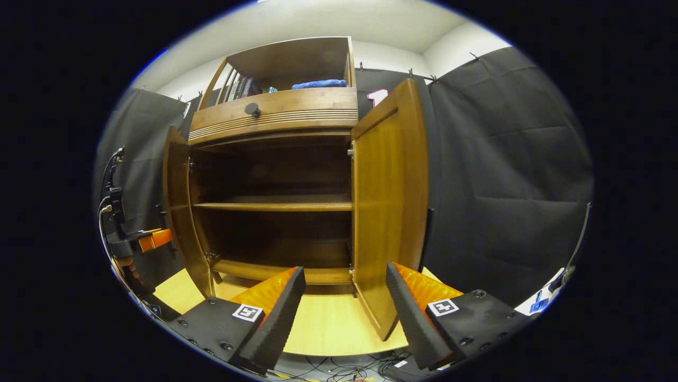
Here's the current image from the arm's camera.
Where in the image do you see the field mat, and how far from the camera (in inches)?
I can't spot any field mat.
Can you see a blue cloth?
Yes
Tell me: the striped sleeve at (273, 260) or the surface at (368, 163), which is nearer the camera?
I don't see a striped sleeve.
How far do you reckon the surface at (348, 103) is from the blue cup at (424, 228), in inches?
There isn't a blue cup in this view.
